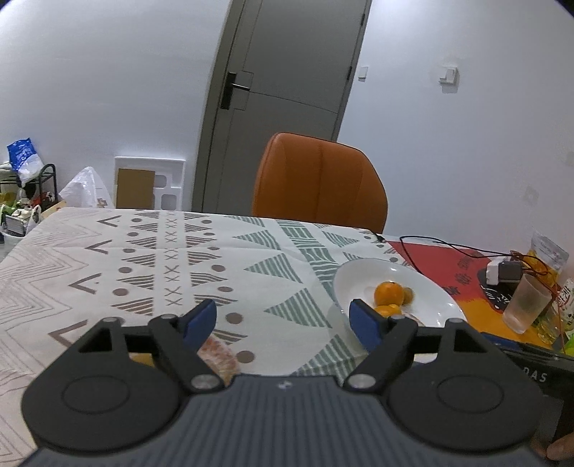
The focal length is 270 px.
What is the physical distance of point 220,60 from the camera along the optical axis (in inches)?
50.11

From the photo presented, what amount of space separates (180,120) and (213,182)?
1.482ft

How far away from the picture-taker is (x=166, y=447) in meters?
0.04

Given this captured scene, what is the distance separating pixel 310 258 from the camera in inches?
16.68

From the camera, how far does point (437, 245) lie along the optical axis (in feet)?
2.17

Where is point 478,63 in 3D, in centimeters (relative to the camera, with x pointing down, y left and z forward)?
(-69.7, -76.7, 66.2)

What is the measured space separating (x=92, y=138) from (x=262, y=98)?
110.0 centimetres

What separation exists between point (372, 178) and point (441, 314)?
0.61 m

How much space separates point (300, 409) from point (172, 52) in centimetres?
171.2

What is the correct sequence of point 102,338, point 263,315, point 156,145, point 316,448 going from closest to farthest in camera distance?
1. point 316,448
2. point 102,338
3. point 263,315
4. point 156,145

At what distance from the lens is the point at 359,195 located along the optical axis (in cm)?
85.7

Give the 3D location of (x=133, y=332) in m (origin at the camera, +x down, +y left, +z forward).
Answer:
(0.034, 0.056, 0.084)

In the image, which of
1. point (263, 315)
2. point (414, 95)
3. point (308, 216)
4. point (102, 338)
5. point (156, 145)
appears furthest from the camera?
point (156, 145)

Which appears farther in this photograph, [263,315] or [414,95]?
[414,95]

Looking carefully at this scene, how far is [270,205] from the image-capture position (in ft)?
2.28

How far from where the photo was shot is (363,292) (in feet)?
1.19

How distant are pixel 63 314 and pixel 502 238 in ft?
3.53

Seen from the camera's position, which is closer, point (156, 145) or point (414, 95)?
point (414, 95)

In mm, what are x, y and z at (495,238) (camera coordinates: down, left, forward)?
(-7, -719, 703)

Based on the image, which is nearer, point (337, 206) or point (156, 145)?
point (337, 206)

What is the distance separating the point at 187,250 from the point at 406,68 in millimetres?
1378

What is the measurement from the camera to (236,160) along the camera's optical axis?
1.61 m

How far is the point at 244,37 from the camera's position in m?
1.23
